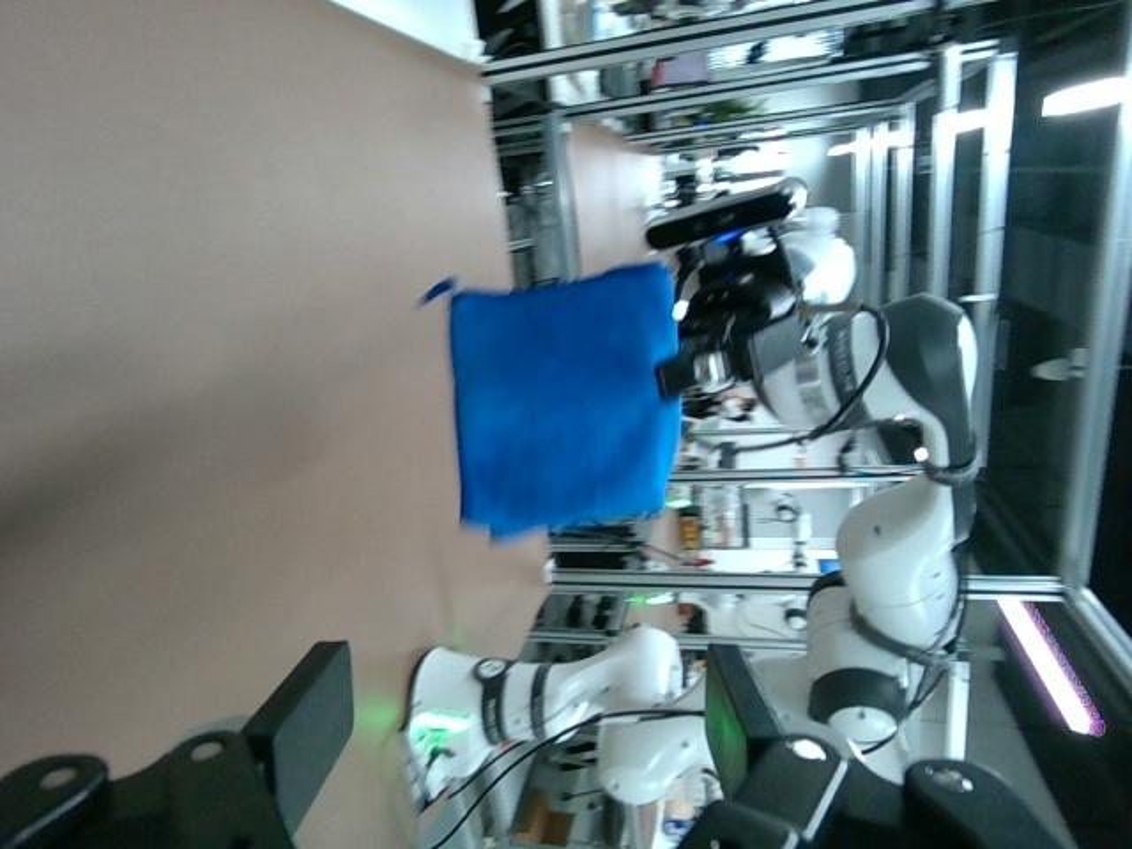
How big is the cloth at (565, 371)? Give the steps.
Physical span ≈ 16.1 cm
Endpoints: (560, 286), (576, 526)
Span in pixels = √((576 - 560)² + (526 - 286)²) = 241 px
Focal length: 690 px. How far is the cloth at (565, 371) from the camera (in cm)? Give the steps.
Depth = focal length · physical span / span in pixels = 690 · 16.1 / 241 = 46.1 cm
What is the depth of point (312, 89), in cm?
84.4
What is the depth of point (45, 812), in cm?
9.4
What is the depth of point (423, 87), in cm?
114.2
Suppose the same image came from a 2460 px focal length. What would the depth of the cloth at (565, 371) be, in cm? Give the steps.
Depth = focal length · physical span / span in pixels = 2460 · 16.1 / 241 = 164.3 cm
